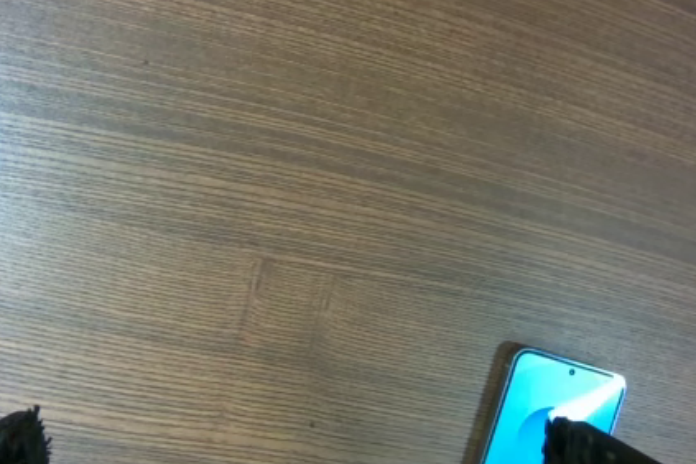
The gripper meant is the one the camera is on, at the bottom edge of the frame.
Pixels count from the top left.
The axial distance from the jaws to the phone is 15.5 centimetres.
To center on the phone, the arm must translate right.
